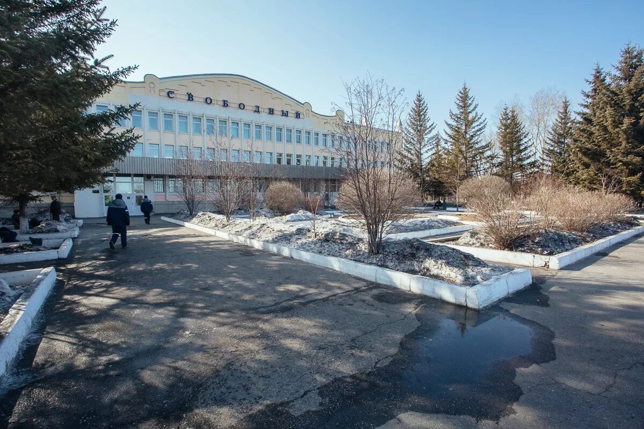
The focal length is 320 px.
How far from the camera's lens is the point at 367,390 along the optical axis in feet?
9.43

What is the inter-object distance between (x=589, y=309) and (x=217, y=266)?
7205mm

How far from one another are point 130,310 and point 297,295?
2.59 meters

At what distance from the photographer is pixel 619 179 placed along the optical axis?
23594 millimetres

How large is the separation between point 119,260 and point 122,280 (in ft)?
8.28

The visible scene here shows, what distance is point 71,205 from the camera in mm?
29172

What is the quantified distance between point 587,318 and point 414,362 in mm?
3034

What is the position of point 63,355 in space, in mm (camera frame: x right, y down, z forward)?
(-2856, 1563, 3549)

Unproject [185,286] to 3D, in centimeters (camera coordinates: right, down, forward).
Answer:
(-261, 138, 614)

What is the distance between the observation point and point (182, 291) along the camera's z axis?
5.84m

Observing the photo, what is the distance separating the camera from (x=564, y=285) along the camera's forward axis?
6102 mm

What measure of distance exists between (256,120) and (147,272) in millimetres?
33933

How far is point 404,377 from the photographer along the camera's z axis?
308 cm

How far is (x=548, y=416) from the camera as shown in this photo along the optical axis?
2523 millimetres

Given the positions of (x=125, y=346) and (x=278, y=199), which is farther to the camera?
(x=278, y=199)

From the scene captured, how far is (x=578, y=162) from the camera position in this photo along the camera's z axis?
26.7m

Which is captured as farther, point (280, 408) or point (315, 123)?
point (315, 123)

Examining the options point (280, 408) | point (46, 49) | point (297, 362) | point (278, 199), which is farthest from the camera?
point (278, 199)

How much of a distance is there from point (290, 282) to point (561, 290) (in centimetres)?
497

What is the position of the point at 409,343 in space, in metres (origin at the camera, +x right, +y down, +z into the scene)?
(1.03, 1.52, 3.79)

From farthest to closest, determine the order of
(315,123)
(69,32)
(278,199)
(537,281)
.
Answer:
1. (315,123)
2. (278,199)
3. (537,281)
4. (69,32)

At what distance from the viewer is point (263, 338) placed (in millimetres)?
3904

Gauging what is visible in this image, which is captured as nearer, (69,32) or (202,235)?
(69,32)
